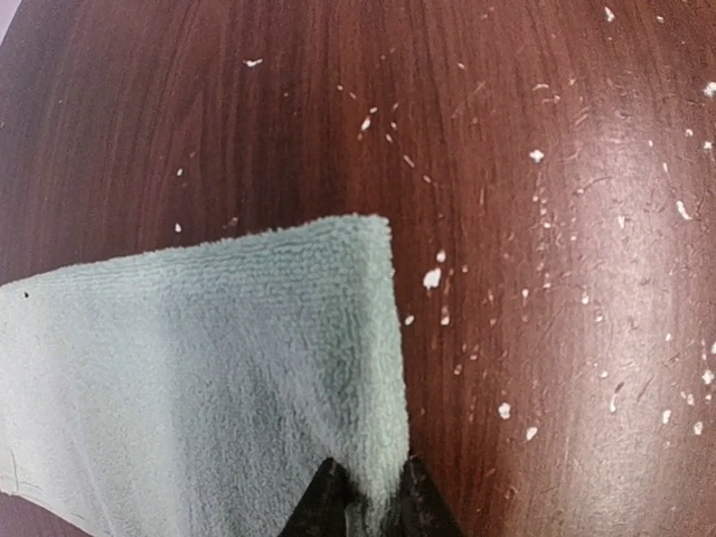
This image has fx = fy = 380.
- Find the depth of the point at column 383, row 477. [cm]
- ~9.3 cm
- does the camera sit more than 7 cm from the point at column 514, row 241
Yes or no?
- Yes
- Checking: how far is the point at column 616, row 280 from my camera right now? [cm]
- ~8.4 cm
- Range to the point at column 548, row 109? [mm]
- ~91 mm
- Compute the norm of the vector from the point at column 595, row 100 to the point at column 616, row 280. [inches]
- ~2.1 in
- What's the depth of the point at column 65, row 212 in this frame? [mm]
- ~149 mm
